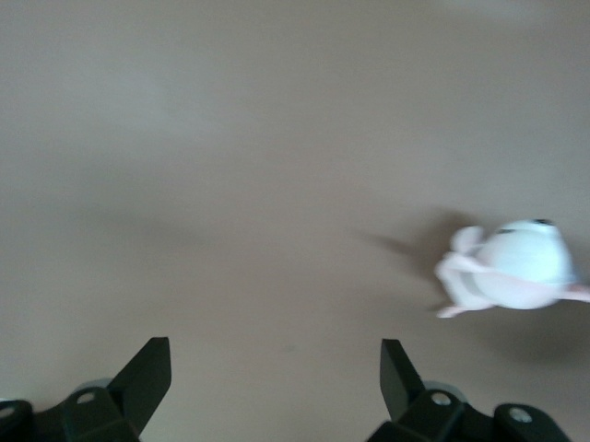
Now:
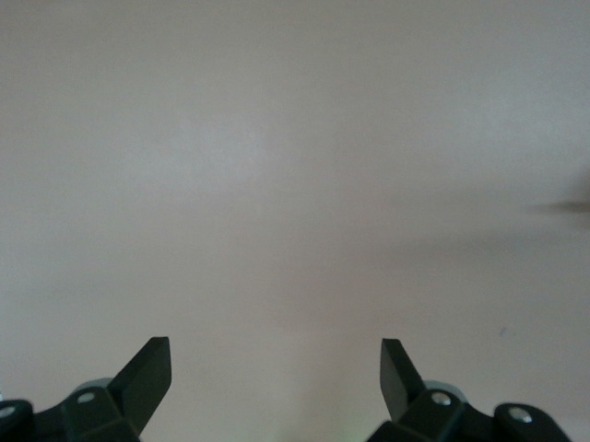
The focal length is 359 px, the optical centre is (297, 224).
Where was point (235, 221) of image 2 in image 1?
[46, 134]
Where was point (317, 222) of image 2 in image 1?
[133, 167]
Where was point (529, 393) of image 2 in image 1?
[296, 420]
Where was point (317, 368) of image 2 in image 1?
[89, 325]
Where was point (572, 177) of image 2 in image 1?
[402, 213]
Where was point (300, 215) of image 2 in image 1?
[117, 153]
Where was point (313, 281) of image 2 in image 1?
[112, 230]
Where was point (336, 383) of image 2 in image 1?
[105, 347]
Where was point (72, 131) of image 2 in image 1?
out of view
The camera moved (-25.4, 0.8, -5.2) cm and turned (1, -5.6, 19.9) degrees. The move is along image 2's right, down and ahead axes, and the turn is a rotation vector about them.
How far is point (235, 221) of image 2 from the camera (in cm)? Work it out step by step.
Match in image 1: (46, 134)
Lens distortion: small
With the camera's turn undone = (46, 134) rotated by (-1, 5.6, -19.9) degrees = (82, 225)
Disparity in x = 82 - 235 = -153 px
Pixels from centre = 82 - 297 = -215 px
Depth = (focal length * move right - pixels from centre * move ahead) / disparity = (359 * (-25.4) - (-215) * (-5.2)) / (-153) = (-9118.6 - 1118) / (-153) = -10236.6 / (-153) = 66.9 cm
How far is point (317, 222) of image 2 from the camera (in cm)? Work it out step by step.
Match in image 1: (133, 167)
Lens distortion: small
With the camera's turn undone = (133, 167) rotated by (-1, 5.6, -19.9) degrees = (165, 226)
Disparity in x = 165 - 317 = -152 px
Pixels from centre = 165 - 297 = -132 px
Depth = (focal length * move right - pixels from centre * move ahead) / disparity = (359 * (-25.4) - (-132) * (-5.2)) / (-152) = (-9118.6 - 686.4) / (-152) = -9805 / (-152) = 64.5 cm
